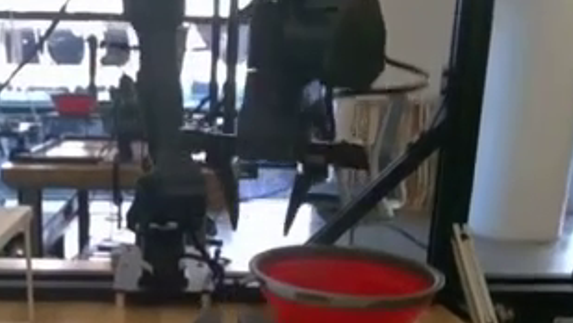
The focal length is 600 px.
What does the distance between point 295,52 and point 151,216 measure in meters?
0.306

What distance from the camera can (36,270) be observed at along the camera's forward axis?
765 mm

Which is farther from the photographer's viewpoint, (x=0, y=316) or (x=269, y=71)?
(x=0, y=316)

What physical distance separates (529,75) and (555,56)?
17.9 cm

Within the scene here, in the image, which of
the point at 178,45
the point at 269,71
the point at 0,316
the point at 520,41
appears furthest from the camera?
the point at 520,41

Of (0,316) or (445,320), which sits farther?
(445,320)

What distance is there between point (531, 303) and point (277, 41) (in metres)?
0.516

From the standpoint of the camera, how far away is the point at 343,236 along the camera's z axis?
0.790 metres

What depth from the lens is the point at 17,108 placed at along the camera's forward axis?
380.8 centimetres

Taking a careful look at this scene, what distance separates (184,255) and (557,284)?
49.4cm

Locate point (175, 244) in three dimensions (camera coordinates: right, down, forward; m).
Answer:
(-0.140, 0.103, 0.740)

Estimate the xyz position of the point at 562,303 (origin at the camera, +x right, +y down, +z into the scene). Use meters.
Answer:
(0.353, 0.186, 0.831)

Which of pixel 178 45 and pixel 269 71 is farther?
pixel 178 45

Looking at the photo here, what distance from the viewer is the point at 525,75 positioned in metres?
4.099

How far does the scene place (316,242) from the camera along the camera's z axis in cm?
76.8

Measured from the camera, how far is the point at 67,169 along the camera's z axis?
6.123 feet

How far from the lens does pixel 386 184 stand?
31.03 inches

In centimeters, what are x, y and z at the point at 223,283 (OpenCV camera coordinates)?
(-8.1, 15.4, 75.4)

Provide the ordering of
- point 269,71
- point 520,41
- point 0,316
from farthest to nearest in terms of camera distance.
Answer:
point 520,41
point 0,316
point 269,71

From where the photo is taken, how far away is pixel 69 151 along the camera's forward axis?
7.225 ft

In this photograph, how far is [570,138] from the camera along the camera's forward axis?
4.168m

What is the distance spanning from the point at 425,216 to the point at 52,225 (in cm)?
231.6

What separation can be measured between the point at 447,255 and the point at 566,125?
370.0 cm
